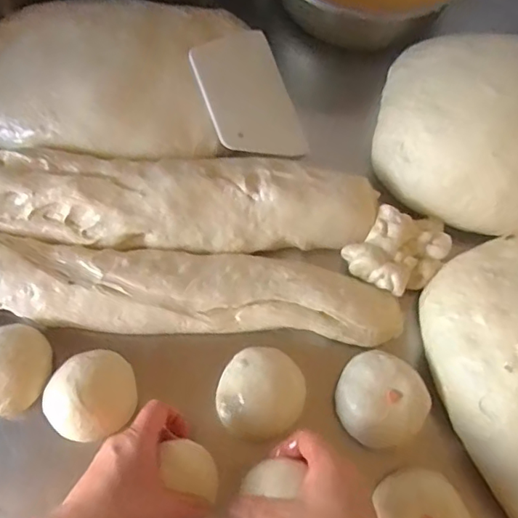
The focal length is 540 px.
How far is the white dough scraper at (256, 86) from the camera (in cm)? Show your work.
Edge pixels: (231, 33), (278, 156)
Actual size ≈ 14.1 cm
Size in pixels = √((278 − 231)² + (156 − 33)²) = 132 px
Distance = focal length × actual size / size in pixels = 540 × 14.1 / 132 = 57.7 cm
